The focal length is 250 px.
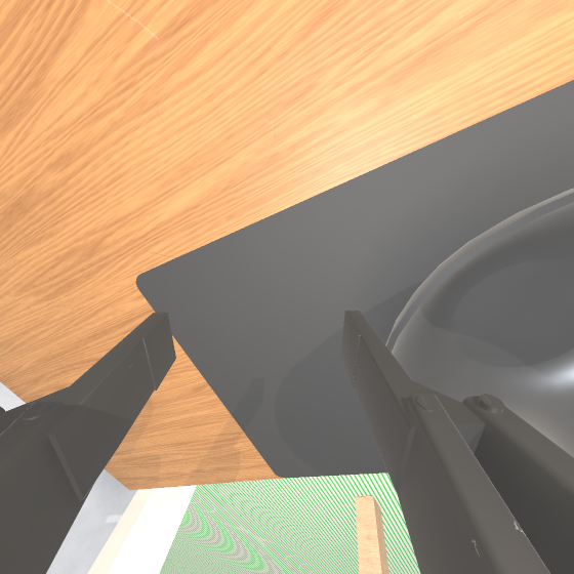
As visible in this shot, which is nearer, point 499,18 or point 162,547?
point 499,18

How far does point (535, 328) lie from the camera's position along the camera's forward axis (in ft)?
0.49

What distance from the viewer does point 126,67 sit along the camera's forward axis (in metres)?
0.13

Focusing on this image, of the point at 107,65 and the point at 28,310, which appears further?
the point at 28,310

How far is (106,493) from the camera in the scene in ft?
1.16

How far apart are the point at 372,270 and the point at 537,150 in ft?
0.30

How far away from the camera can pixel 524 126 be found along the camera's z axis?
0.372 feet

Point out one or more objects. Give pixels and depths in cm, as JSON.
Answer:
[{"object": "bowl", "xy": [501, 320], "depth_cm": 15.2}]

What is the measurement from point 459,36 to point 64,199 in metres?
0.24

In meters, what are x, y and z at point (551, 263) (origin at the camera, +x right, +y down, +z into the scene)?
(0.142, -0.012, 0.133)

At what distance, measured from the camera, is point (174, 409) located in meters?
0.26

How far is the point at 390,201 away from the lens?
137mm

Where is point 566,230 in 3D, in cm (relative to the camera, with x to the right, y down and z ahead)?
(13.4, -2.7, 11.9)

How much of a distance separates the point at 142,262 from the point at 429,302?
0.20m

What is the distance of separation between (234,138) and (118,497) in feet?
1.64

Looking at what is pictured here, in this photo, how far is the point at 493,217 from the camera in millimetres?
132

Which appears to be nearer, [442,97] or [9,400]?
[442,97]

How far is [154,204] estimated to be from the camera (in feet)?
0.53
